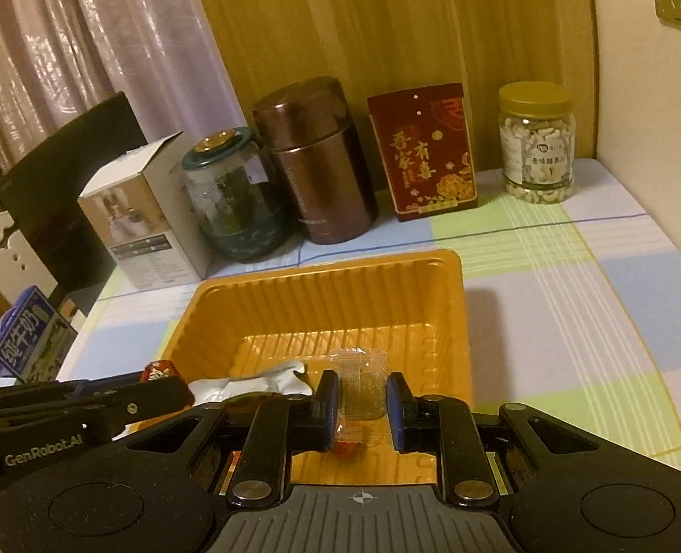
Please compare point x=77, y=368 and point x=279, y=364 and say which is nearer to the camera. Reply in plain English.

Looks like point x=279, y=364.

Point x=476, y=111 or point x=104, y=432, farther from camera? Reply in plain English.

Point x=476, y=111 is the more distant one.

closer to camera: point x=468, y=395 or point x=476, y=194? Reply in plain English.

Point x=468, y=395 is closer.

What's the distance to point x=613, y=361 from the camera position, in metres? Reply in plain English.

Close to 0.252 m.

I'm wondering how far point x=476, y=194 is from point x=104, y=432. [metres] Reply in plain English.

approx 0.449 m

